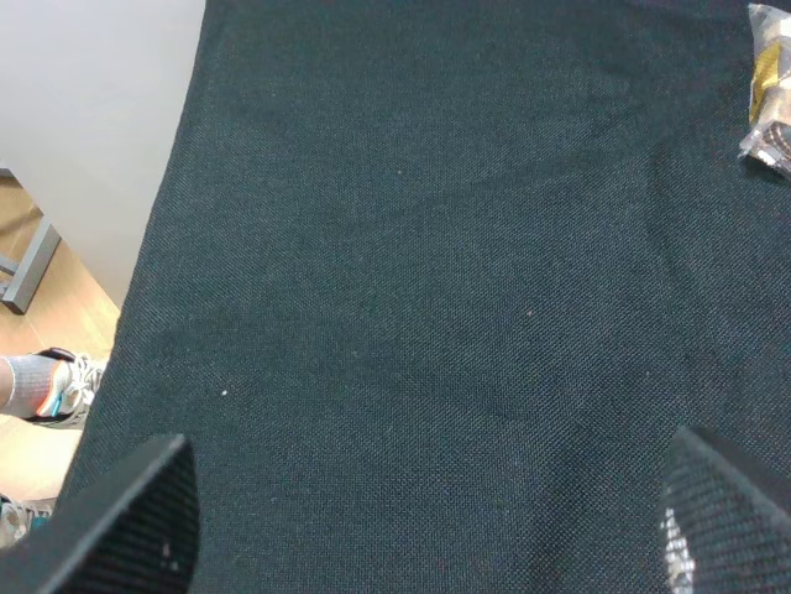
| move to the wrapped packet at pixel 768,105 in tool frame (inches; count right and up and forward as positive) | (8.5, 0.3, 14.0) |
